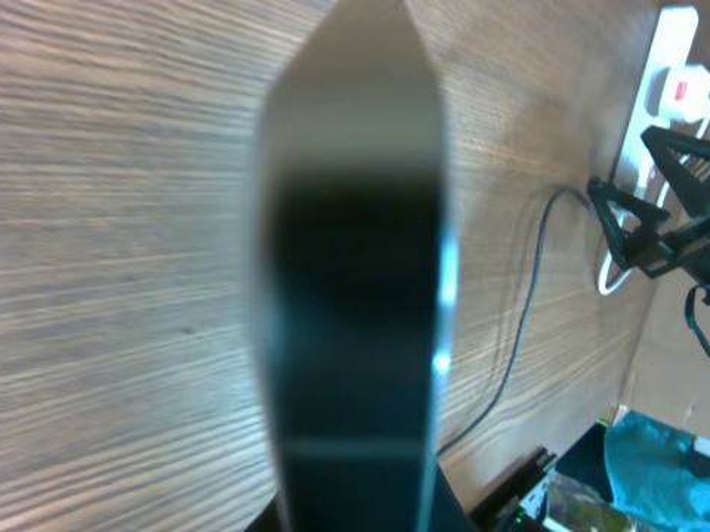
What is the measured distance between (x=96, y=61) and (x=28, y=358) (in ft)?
0.31

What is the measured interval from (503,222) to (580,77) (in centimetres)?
13.9

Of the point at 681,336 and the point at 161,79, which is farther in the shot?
the point at 681,336

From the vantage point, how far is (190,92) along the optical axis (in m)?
0.17

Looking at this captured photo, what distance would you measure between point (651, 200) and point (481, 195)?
1.131 ft

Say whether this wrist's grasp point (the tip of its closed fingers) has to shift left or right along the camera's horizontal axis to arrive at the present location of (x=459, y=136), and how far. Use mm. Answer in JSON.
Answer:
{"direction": "right", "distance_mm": 59}

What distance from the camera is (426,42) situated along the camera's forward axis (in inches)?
9.41

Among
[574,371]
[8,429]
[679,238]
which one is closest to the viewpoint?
[8,429]

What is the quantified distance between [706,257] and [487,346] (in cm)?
18.5

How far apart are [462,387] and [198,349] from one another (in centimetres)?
24.5

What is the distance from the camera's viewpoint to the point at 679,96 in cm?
44.8

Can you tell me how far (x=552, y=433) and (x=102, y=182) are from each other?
0.61 m

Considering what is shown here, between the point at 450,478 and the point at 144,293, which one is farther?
the point at 450,478

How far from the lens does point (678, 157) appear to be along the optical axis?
1.169 ft

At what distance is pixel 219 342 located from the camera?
203 millimetres

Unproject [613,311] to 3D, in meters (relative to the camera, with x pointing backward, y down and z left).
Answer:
(-0.651, 0.063, -0.358)

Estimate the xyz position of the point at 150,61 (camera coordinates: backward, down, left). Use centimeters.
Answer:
(-15.4, -6.5, 6.5)

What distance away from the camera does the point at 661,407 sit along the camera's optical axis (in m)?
0.87

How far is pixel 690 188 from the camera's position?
34.8 cm

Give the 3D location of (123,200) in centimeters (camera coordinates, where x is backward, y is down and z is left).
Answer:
(-16.1, -2.2, 7.6)

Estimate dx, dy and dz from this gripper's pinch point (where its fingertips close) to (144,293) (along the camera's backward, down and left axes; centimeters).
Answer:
(-7.9, -2.4, 7.8)

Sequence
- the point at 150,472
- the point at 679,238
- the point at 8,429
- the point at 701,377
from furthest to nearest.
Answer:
the point at 701,377, the point at 679,238, the point at 150,472, the point at 8,429

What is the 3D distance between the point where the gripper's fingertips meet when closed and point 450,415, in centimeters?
30.6

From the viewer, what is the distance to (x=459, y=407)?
15.18 inches

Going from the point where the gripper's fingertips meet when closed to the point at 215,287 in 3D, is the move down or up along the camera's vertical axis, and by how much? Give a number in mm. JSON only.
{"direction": "up", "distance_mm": 25}

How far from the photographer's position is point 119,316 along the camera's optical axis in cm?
17.0

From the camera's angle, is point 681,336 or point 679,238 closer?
point 679,238
